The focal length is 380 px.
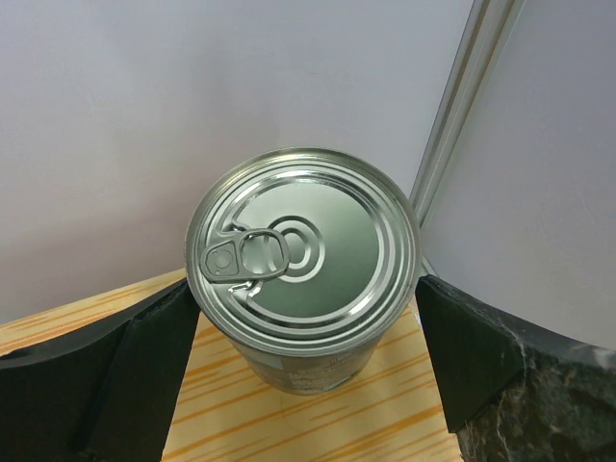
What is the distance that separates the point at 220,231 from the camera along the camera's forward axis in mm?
128

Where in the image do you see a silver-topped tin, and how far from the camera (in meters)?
(308,261), 0.124 meters

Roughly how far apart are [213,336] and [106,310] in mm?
73

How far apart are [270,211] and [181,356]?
0.06 metres

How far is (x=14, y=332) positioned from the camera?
0.24m

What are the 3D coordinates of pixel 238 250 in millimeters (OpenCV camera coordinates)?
(-24, 5, 124)

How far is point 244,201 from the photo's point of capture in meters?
0.13

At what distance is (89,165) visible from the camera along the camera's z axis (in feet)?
1.04

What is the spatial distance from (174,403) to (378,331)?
0.07m

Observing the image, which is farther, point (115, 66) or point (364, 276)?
point (115, 66)

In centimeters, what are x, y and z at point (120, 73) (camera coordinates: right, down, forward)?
(-13.7, -11.6, 26.8)

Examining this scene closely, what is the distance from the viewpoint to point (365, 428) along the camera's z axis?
202mm

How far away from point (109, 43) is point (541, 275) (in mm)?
448

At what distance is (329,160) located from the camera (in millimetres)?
139

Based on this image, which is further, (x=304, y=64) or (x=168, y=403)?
(x=304, y=64)

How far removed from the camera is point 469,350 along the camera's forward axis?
0.325ft

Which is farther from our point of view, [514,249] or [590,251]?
[514,249]

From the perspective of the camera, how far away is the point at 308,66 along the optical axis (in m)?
0.33
